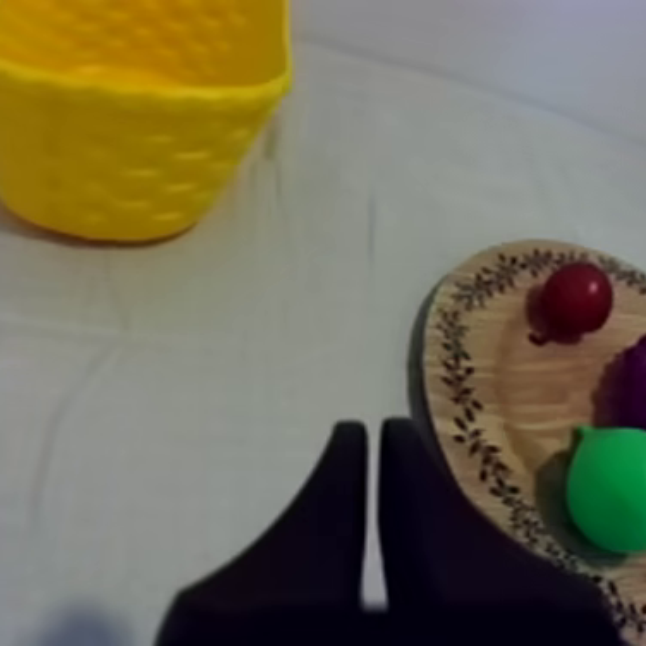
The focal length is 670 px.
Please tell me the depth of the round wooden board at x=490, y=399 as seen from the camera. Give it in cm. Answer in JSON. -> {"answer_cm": 38.6}
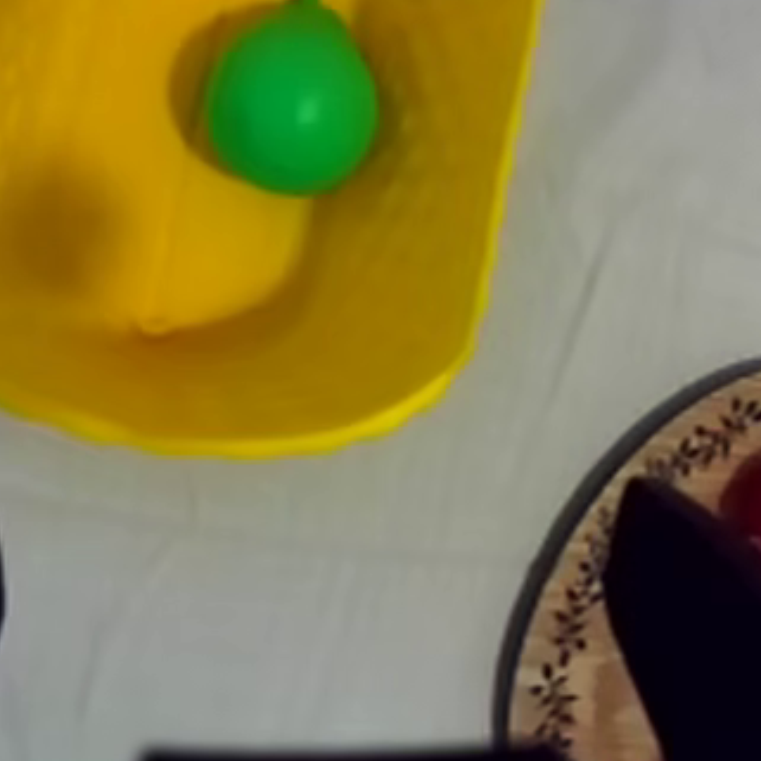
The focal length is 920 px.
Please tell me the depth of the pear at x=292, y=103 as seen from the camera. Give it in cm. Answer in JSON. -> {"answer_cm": 32.2}
